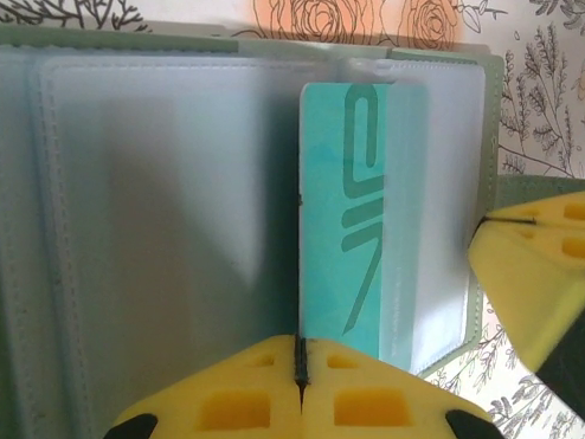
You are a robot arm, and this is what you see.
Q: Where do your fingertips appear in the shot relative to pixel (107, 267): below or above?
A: Below.
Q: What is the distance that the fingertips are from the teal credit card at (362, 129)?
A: 50 mm.
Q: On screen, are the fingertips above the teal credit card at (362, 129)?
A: No.
